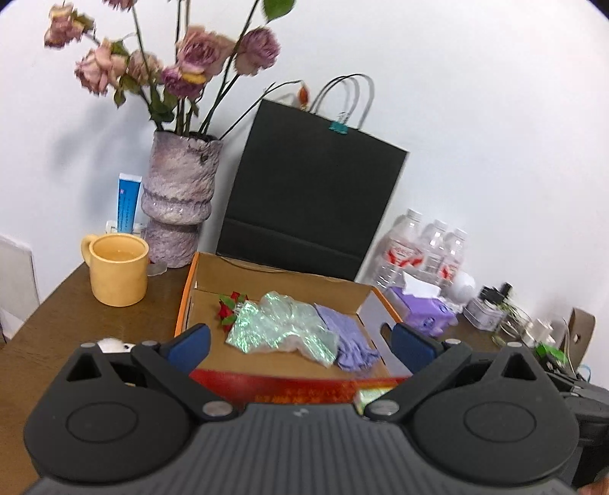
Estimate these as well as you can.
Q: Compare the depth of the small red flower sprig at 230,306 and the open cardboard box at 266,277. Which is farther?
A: the open cardboard box
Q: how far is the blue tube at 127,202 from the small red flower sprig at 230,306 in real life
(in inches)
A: 10.9in
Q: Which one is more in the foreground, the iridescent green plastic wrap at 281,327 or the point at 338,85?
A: the iridescent green plastic wrap at 281,327
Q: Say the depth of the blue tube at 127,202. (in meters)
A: 0.438m
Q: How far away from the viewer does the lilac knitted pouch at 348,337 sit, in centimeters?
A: 43.7cm
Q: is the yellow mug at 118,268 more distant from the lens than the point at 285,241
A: nope
